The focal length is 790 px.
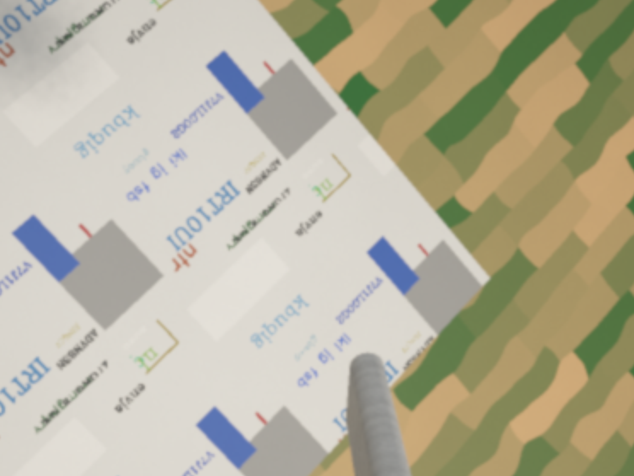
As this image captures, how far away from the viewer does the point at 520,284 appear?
0.884ft

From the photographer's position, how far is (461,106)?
0.268m

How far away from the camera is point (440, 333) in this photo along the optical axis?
257 mm

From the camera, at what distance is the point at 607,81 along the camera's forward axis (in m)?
0.290

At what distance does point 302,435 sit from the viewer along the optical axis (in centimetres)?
23.7

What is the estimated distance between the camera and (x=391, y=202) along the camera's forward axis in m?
0.255

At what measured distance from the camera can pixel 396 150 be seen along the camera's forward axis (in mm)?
258

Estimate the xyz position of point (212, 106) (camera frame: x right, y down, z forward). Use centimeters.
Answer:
(-3.2, -3.9, 23.7)

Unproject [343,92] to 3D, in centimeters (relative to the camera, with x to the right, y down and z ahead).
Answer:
(0.8, -4.6, 25.3)

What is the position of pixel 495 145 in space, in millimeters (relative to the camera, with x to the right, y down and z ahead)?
(59, -31, 271)

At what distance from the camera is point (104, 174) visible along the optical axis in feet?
0.734

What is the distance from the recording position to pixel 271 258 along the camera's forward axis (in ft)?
0.784
